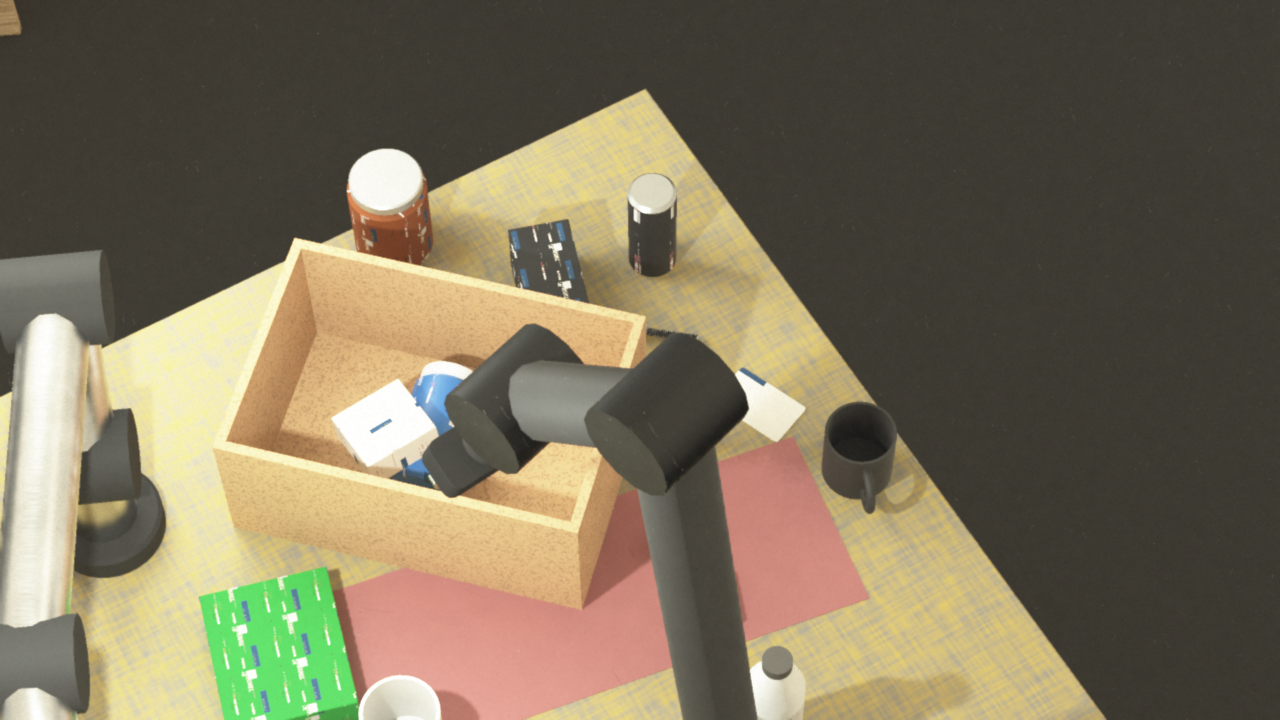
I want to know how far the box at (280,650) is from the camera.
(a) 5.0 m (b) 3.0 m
b
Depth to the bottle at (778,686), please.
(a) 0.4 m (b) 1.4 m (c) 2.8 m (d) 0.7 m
c
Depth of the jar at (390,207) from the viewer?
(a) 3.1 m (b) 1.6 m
a
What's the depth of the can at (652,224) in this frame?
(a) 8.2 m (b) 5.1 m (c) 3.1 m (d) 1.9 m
c
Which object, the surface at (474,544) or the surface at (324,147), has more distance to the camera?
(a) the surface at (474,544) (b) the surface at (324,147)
b
